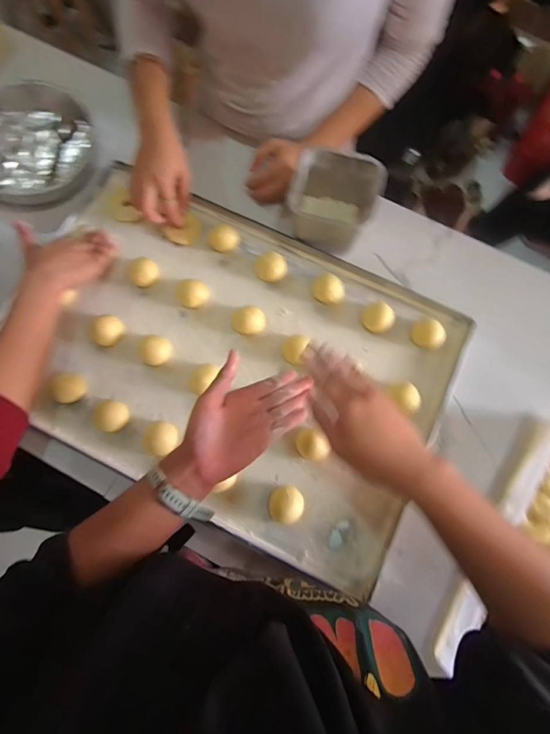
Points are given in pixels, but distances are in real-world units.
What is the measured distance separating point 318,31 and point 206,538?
65.8 centimetres

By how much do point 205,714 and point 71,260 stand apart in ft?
1.55

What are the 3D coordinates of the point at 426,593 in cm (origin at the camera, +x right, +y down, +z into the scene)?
(18.6, 27.8, 44.6)

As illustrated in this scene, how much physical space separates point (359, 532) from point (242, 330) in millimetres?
309

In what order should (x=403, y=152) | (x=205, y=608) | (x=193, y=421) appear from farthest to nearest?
(x=403, y=152) → (x=193, y=421) → (x=205, y=608)

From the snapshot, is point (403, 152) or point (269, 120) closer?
point (269, 120)

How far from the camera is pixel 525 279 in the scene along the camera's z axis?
57.3cm

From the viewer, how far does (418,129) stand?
1279mm

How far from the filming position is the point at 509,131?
63.65 inches

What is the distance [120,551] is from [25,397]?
0.650 ft

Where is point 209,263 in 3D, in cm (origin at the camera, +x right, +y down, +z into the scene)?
(-10.0, -15.6, 55.7)

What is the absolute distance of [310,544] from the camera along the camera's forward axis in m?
0.46

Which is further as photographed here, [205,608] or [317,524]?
[317,524]

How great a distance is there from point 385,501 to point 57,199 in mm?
657

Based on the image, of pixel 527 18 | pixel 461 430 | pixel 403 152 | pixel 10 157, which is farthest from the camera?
pixel 527 18

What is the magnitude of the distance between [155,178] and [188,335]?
8.52 inches

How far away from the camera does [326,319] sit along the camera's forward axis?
0.55 m

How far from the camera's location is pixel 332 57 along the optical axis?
1.637 ft

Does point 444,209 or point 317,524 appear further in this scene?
point 444,209

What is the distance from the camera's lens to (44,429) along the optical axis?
483mm

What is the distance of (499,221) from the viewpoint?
1326 millimetres

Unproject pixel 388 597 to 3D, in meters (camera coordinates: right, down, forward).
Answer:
(0.141, 0.288, 0.453)

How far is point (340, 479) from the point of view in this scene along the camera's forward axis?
0.48 metres
